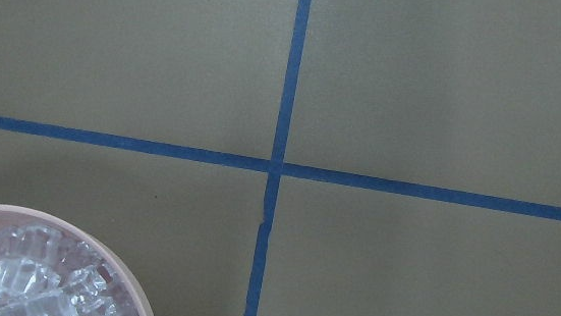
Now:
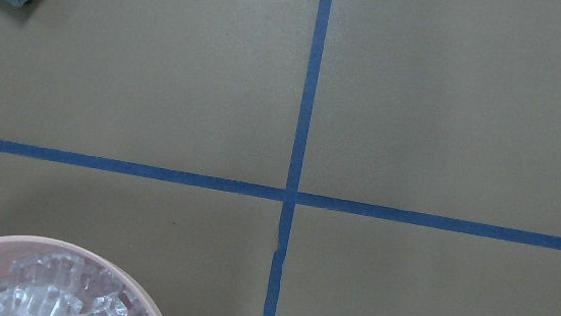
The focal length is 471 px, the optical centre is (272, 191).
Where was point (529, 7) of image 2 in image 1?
out of view
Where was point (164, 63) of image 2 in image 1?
[144, 31]
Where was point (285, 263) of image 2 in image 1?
[271, 236]
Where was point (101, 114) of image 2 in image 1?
[79, 85]
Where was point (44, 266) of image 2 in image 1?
[18, 239]
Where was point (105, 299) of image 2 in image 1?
[82, 271]
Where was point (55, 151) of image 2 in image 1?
[32, 123]
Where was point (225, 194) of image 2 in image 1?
[208, 166]
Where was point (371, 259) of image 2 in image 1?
[359, 231]
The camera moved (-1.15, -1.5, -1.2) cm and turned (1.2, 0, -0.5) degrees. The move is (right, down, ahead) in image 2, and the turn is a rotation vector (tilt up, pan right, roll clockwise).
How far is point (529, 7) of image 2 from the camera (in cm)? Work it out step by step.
Same point in image 1: out of view, so can't triangulate
Estimated depth ≈ 39.3 cm
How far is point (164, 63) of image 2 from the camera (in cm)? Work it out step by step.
Same point in image 1: (144, 31)
Lens distortion: small
Corrected for the turn = (144, 31) rotated by (-1.2, 0, 0.5) degrees = (146, 41)
Parallax in y = 41 - 63 = -22 px
Pixels from centre = 41 - 191 = -150 px
Depth = (focal length × move down - pixels from centre × move ahead) / parallax = (471 × (-1.5) - (-150) × (-1.2)) / (-22) = (-706.5 - 180) / (-22) = -886.5 / (-22) = 40.3 cm
